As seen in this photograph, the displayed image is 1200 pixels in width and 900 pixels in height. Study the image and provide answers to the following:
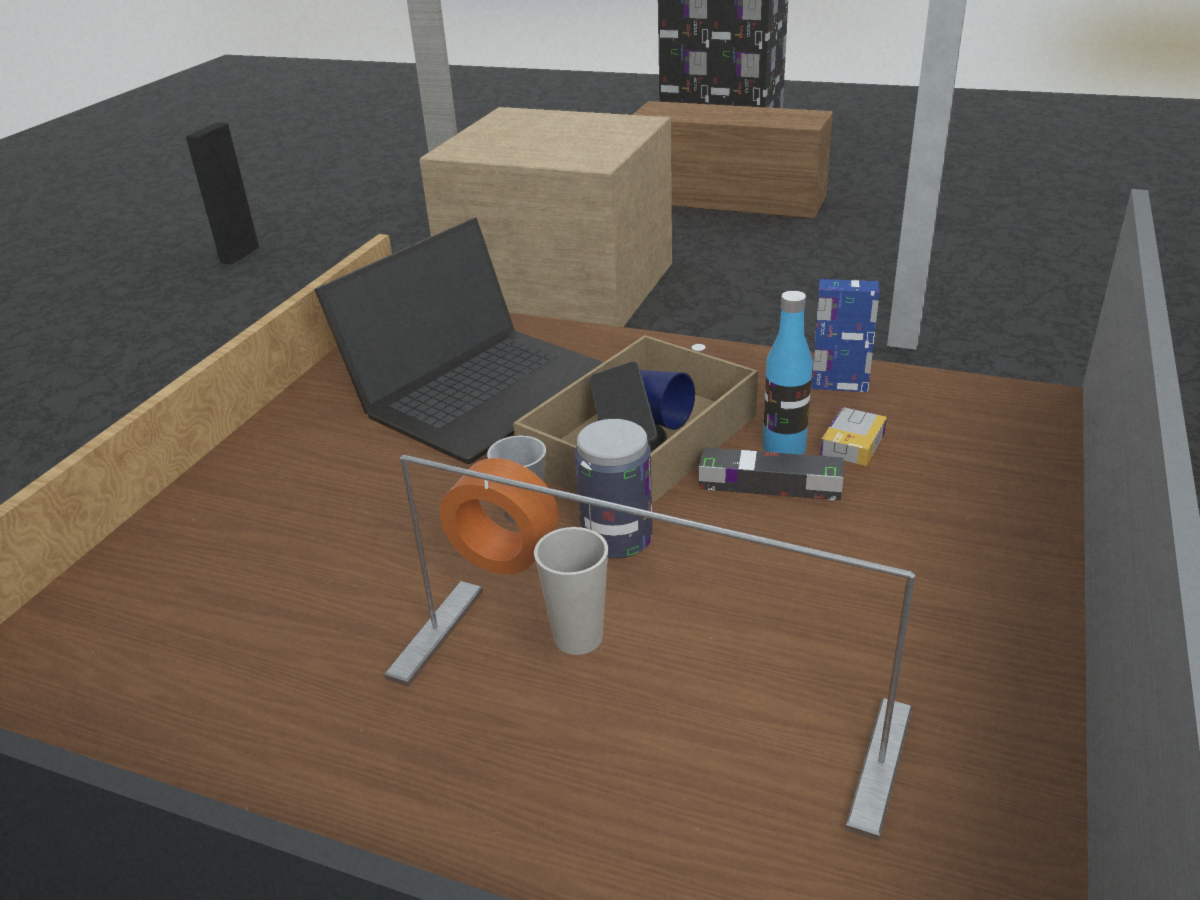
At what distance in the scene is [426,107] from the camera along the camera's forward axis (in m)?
4.142

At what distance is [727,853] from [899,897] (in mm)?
147

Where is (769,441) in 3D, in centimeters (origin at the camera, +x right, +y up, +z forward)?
(23.3, 1.2, 139.9)

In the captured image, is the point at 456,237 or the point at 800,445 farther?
the point at 456,237

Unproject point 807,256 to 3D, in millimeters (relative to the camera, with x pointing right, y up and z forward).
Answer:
(746, 695, 3664)

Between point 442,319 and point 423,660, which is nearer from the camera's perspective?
point 423,660

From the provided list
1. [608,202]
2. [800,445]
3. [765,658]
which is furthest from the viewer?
[608,202]

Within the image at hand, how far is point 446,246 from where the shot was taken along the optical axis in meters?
1.623

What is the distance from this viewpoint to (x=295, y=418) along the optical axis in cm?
155.3

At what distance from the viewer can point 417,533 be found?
3.487ft

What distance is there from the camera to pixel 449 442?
57.26 inches

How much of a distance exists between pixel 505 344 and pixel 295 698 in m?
0.772

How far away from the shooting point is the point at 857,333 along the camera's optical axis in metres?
1.484

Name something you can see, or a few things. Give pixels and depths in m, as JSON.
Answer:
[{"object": "cup", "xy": [574, 590], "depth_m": 0.920}]

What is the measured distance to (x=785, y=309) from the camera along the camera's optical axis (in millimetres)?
1296

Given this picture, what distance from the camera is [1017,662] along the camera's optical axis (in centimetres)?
107.2

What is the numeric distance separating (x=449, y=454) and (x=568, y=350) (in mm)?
324

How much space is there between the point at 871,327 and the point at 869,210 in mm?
2720
